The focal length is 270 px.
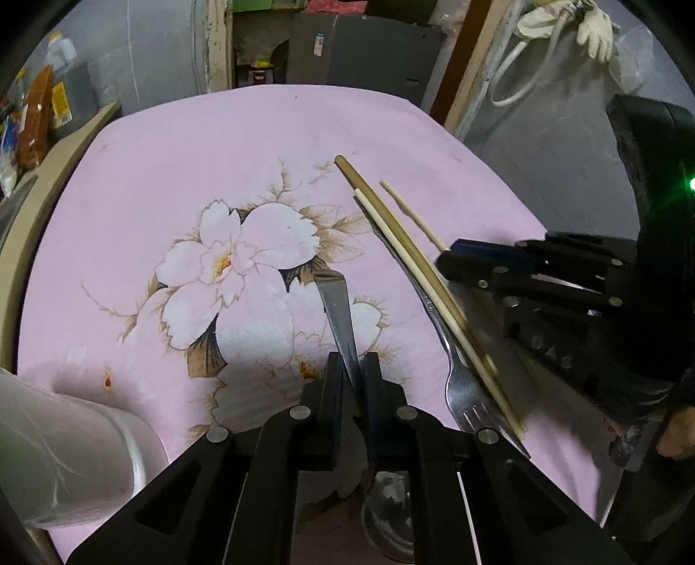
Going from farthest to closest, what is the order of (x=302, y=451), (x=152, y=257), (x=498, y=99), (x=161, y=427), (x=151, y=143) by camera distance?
(x=498, y=99), (x=151, y=143), (x=152, y=257), (x=161, y=427), (x=302, y=451)

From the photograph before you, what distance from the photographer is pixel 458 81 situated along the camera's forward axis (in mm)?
598

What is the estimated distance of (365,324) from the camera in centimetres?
13.7

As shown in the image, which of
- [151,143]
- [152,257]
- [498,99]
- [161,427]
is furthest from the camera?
[498,99]

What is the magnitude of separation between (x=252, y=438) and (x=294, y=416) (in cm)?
1.6

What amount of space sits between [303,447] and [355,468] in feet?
0.15

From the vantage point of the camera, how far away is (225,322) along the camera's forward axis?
12.0 centimetres

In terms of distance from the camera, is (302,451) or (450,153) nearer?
(302,451)

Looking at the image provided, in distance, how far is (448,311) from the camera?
145 mm

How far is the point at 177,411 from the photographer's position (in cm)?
9.6

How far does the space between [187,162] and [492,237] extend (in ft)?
0.84

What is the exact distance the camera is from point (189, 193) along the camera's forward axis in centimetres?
15.8

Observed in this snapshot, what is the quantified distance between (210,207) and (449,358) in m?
0.17

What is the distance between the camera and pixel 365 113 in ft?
0.85

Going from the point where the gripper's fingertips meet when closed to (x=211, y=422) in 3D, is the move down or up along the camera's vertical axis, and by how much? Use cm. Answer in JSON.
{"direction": "down", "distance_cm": 2.2}

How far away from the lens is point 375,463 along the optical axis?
6.5 cm

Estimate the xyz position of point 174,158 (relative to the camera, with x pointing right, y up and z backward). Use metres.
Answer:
(-0.152, 0.118, -0.175)

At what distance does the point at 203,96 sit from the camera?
0.23 m

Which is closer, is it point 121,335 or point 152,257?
point 121,335

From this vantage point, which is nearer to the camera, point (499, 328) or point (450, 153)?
point (499, 328)

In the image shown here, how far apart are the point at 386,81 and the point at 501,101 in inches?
19.90

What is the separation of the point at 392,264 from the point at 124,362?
16.5 cm

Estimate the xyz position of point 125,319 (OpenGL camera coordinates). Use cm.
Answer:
(-12.5, -1.4, -11.0)

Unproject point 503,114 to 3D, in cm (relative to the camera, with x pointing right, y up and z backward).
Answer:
(50.9, 58.9, -61.8)

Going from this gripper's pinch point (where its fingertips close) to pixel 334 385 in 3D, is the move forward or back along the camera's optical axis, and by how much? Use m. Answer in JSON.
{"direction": "back", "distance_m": 0.035}

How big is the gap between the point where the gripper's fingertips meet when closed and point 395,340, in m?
0.03

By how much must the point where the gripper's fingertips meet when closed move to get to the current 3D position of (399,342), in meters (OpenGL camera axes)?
(0.026, 0.009, -0.005)
